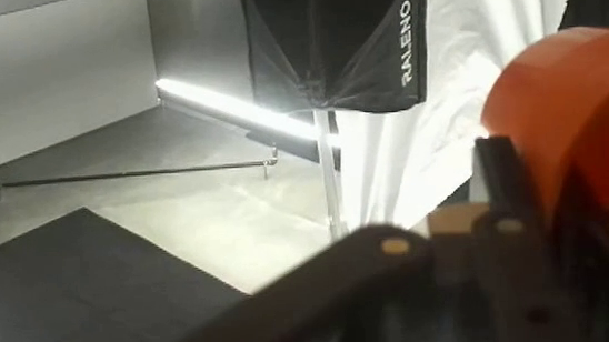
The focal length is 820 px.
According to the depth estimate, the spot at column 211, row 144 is 5.58 metres from the camera.
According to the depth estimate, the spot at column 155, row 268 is 4.51 metres from the camera.
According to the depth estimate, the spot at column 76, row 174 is 5.41 metres from the camera.
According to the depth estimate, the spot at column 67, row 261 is 4.63 metres from the camera.
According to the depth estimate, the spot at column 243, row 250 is 4.57 metres from the camera.
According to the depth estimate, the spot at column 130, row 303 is 4.29 metres from the camera.
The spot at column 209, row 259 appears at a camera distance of 4.53 metres.
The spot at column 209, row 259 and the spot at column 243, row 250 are 0.19 metres apart.
